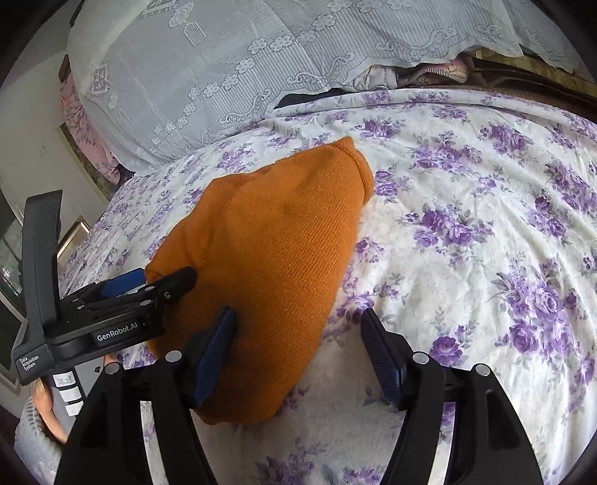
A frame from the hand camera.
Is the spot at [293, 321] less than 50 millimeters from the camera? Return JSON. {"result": false}
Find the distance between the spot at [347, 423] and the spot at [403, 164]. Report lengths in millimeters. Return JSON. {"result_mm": 213}
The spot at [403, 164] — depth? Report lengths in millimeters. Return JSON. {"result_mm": 195}
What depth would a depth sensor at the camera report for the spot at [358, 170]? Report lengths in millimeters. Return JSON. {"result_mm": 163}
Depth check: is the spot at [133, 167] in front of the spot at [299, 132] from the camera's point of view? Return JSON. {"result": false}
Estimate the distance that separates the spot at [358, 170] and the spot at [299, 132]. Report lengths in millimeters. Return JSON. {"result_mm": 194}
